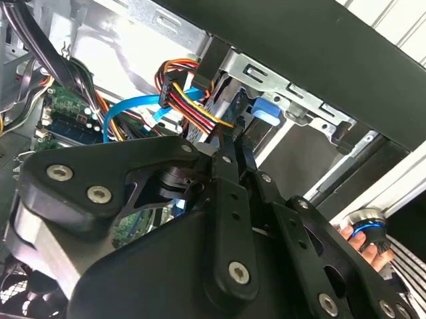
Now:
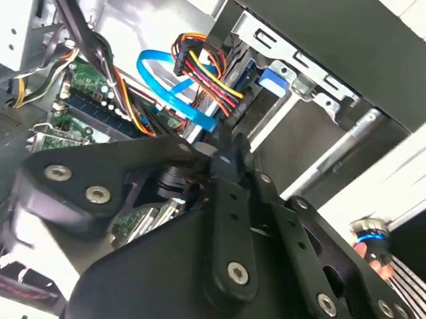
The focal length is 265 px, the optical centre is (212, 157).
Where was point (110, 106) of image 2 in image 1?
[96, 128]
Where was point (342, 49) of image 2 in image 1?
[337, 79]
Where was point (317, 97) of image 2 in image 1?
[313, 121]
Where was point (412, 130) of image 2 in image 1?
[411, 149]
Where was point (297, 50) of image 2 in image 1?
[290, 82]
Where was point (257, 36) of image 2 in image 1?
[247, 71]
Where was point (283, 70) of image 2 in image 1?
[275, 99]
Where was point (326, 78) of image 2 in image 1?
[321, 106]
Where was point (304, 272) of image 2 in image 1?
on the gripper
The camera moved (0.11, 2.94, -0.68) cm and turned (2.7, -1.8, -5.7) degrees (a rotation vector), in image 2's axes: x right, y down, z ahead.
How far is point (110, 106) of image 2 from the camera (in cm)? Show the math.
Match in image 1: (96, 128)
Lens distortion: small
Corrected for the turn = (96, 128) rotated by (-2.7, 1.8, 5.7) degrees = (109, 130)
Disparity in y = 130 - 106 = 24 px
Pixels from centre = 130 - 157 = -27 px
Depth = (focal length · move down - pixels from centre · move ahead) / disparity = (265 · 2.94 - (-27) · (-0.68)) / 24 = (779.1 - 18.36) / 24 = 760.74 / 24 = 31.7 cm
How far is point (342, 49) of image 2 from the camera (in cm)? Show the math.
Match in image 1: (337, 79)
Lens distortion: small
Corrected for the turn = (337, 79) rotated by (-2.7, 1.8, 5.7) degrees = (352, 104)
Disparity in y = 104 - 49 = 55 px
Pixels from centre = 104 - 157 = -53 px
Depth = (focal length · move down - pixels from centre · move ahead) / disparity = (265 · 2.94 - (-53) · (-0.68)) / 55 = (779.1 - 36.04) / 55 = 743.06 / 55 = 13.5 cm
